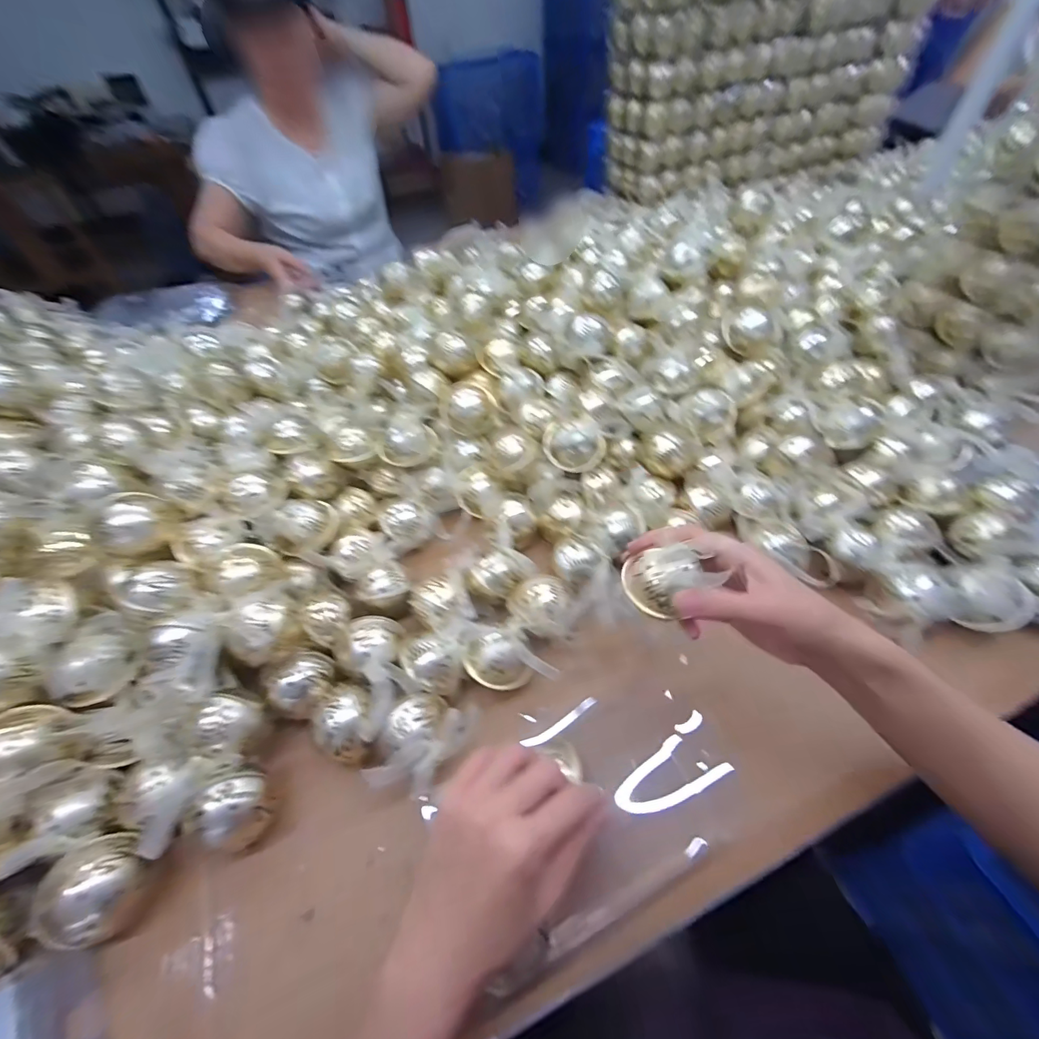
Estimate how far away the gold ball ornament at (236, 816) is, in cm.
31.1
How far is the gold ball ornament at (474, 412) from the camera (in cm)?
52.1
